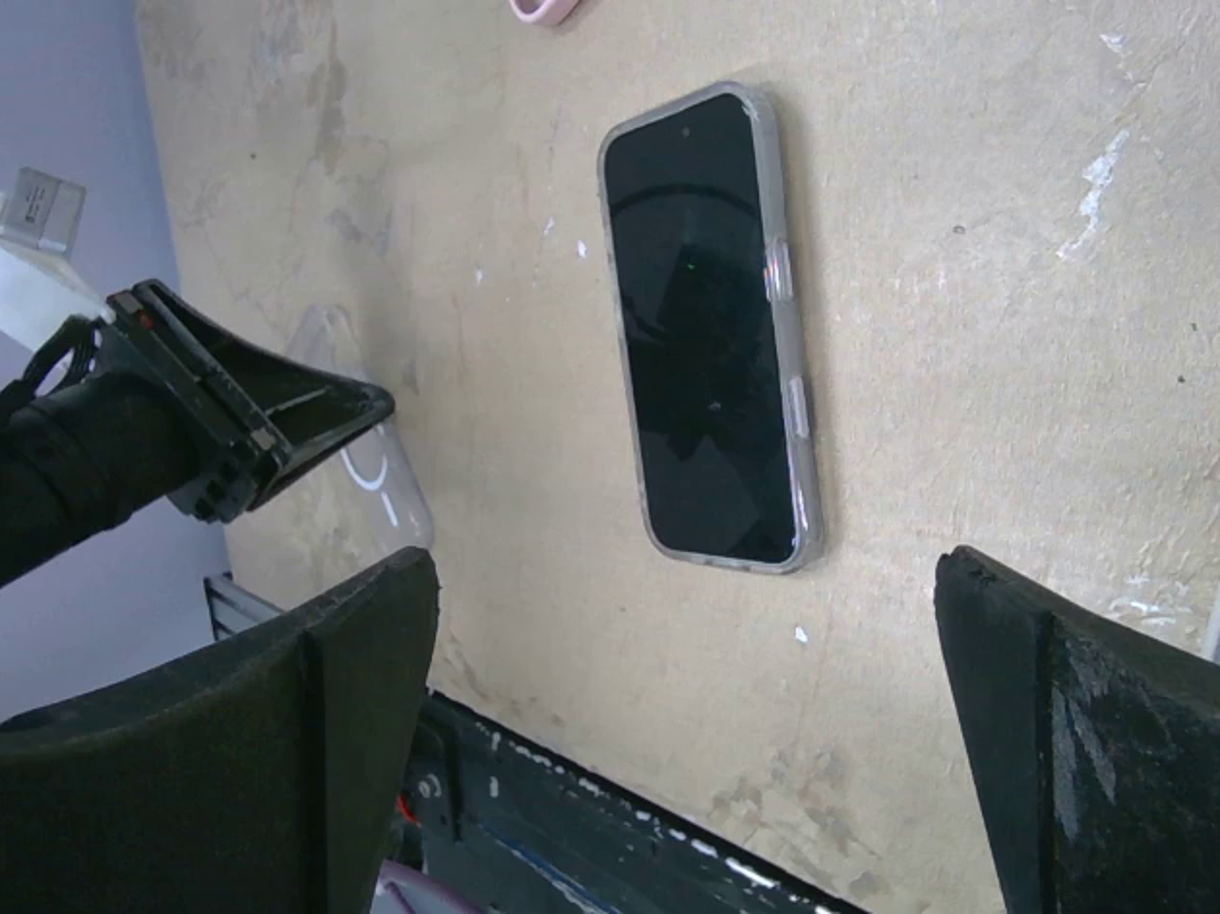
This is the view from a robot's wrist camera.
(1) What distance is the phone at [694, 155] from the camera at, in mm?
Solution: about 261 mm
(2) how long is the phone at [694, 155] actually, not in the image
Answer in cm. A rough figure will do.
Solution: about 15 cm
